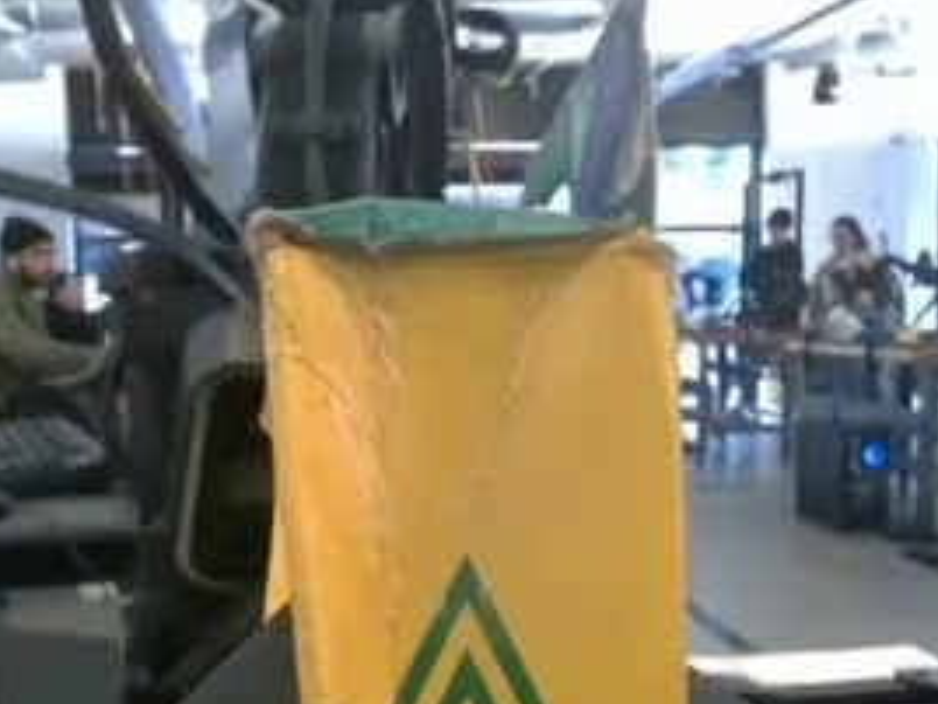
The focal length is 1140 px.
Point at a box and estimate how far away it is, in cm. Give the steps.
Pixel: (470, 674)
Endpoints: (296, 647), (685, 635)
Apparent size = sqrt((685 - 296)^2 + (647 - 635)^2) = 389 px
Physical size: about 2.4 cm
Distance from the camera = focal length * physical size / apparent size = 1140 * 2.4 / 389 = 7.0 cm
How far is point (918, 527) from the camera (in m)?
4.191
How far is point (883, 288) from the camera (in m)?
4.390
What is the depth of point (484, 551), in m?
0.070
